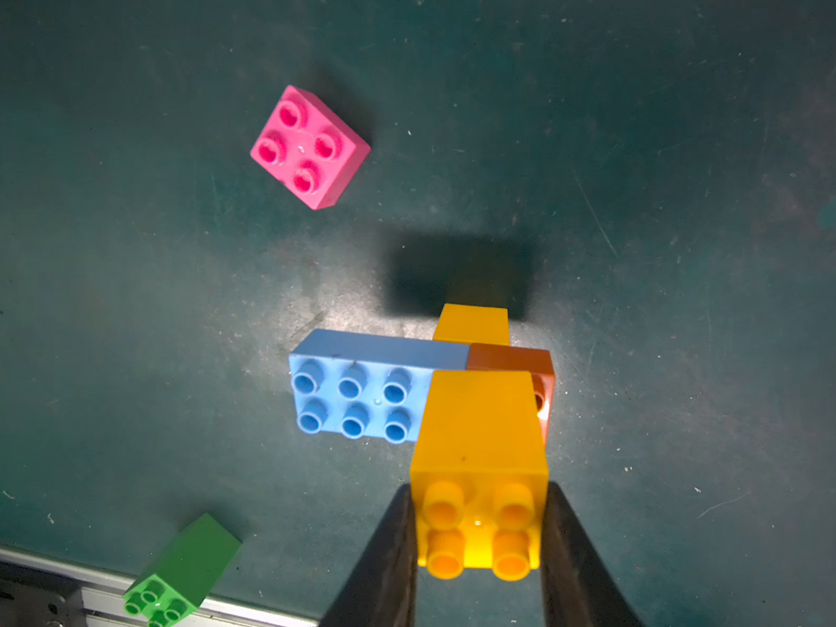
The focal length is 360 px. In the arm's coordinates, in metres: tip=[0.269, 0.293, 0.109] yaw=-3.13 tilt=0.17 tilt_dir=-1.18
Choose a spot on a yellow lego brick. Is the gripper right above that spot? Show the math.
Yellow lego brick: at (480, 471)
Spot straight below the gripper: (471, 507)
Gap right in the image ≈ 0.003 m
Gap up in the image ≈ 0.019 m
Image right, in the arm's axes = (cos(yaw), sin(yaw)) = (cos(-3.13), sin(-3.13)) = (-1.000, -0.012)
Image up, in the arm's axes = (-sin(yaw), cos(yaw)) = (0.012, -1.000)
Move = gap right × image right + gap up × image up = 0.003 × (-1.000, -0.012) + 0.019 × (0.012, -1.000) = (-0.003, -0.019) m
New position = tip + move = (0.269, 0.293) + (-0.003, -0.019) = (0.266, 0.274) m
Distance to move = √((-0.003)² + (-0.019)²) = 0.019 m
Lined up (within 0.02 m)? 0.019 < 0.02, so yes
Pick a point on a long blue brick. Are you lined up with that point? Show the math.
Long blue brick: at (360, 378)
Spot straight below the gripper: (471, 507)
Gap right in the image ≈ -0.042 m
Gap up in the image ≈ 0.014 m
Image right, in the arm's axes = (cos(yaw), sin(yaw)) = (cos(-3.13), sin(-3.13)) = (-1.000, -0.012)
Image up, in the arm's axes = (-sin(yaw), cos(yaw)) = (0.012, -1.000)
Move = gap right × image right + gap up × image up = -0.042 × (-1.000, -0.012) + 0.014 × (0.012, -1.000) = (0.042, -0.013) m
New position = tip + move = (0.269, 0.293) + (0.042, -0.013) = (0.311, 0.280) m
Distance to move = √(0.042² + (-0.013)²) = 0.044 m
Lined up (within 0.02 m)? 0.044 ≥ 0.02, so no
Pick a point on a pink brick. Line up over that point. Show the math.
Pink brick: at (307, 148)
Spot straight below the gripper: (471, 507)
Gap right in the image ≈ -0.071 m
Gap up in the image ≈ 0.090 m
Image right, in the arm's axes = (cos(yaw), sin(yaw)) = (cos(-3.13), sin(-3.13)) = (-1.000, -0.012)
Image up, in the arm's axes = (-sin(yaw), cos(yaw)) = (0.012, -1.000)
Move = gap right × image right + gap up × image up = -0.071 × (-1.000, -0.012) + 0.090 × (0.012, -1.000) = (0.072, -0.089) m
New position = tip + move = (0.269, 0.293) + (0.072, -0.089) = (0.341, 0.204) m
Distance to move = √(0.072² + (-0.089)²) = 0.114 m
Lined up already (within 0.02 m)? 0.114 ≥ 0.02, so no
